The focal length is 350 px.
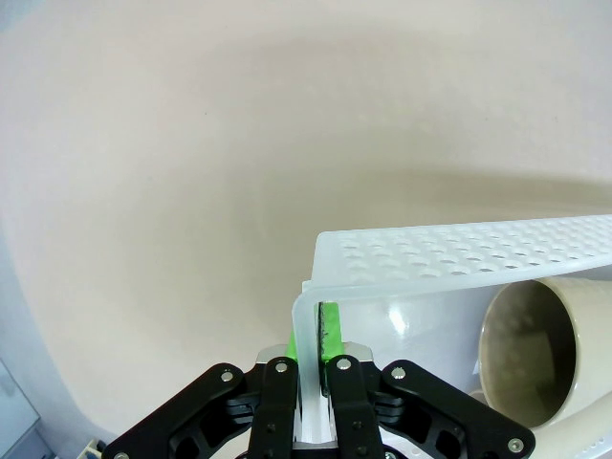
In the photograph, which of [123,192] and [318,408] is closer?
[318,408]

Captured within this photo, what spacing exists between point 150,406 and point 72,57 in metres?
0.398

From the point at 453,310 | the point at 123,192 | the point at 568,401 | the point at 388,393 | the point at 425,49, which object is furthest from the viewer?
the point at 123,192

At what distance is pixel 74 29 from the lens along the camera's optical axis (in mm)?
219

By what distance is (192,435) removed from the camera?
8.3 centimetres

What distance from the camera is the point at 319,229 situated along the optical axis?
0.777ft

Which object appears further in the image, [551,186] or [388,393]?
[551,186]

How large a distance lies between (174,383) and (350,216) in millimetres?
268

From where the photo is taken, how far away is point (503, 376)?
0.625 feet

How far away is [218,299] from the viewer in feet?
0.909

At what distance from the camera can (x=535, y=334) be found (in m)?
0.196

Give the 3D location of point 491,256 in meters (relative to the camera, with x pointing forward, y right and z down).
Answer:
(0.119, 0.071, 0.009)

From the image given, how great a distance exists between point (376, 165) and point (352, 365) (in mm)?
141

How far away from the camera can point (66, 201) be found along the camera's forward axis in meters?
0.282

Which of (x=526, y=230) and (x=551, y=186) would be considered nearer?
(x=526, y=230)

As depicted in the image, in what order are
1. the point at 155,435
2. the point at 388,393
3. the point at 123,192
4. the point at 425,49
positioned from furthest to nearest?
the point at 123,192
the point at 425,49
the point at 388,393
the point at 155,435

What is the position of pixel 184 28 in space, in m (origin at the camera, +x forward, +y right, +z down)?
(0.205, -0.086, -0.146)

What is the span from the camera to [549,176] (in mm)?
188

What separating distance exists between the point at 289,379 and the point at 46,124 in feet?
1.083

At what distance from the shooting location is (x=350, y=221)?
0.230m

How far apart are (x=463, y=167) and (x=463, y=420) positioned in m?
0.165

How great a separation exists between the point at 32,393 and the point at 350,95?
768 millimetres

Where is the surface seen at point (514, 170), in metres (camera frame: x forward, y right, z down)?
(0.193, 0.136, -0.041)
